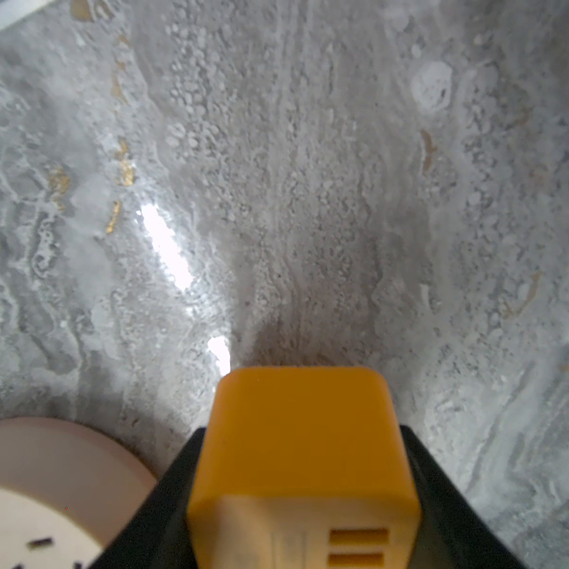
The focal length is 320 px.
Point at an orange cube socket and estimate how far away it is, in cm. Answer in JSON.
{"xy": [306, 499], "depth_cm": 6.2}
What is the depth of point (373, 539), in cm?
6.7
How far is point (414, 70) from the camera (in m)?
0.078
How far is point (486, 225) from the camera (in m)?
0.090
